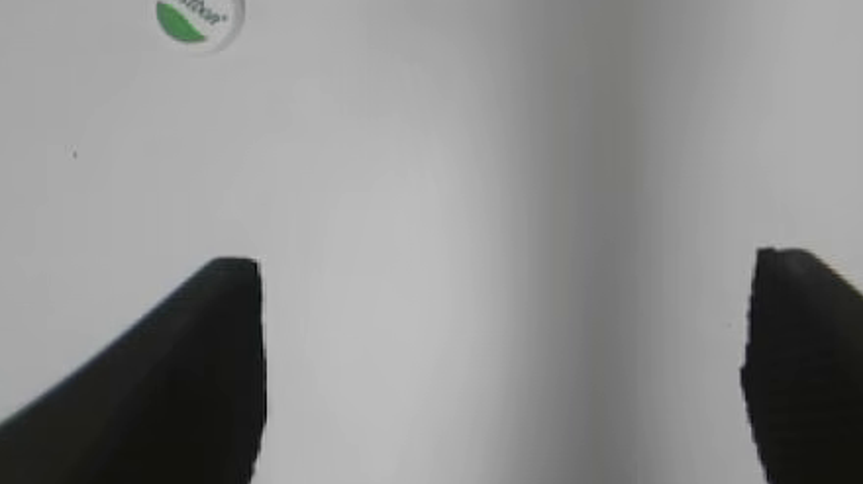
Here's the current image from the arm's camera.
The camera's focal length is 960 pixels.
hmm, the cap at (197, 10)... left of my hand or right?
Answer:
left
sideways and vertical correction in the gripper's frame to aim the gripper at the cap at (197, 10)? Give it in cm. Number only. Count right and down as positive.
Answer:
[-11.0, 3.4]
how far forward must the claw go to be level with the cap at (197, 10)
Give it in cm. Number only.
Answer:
23.8
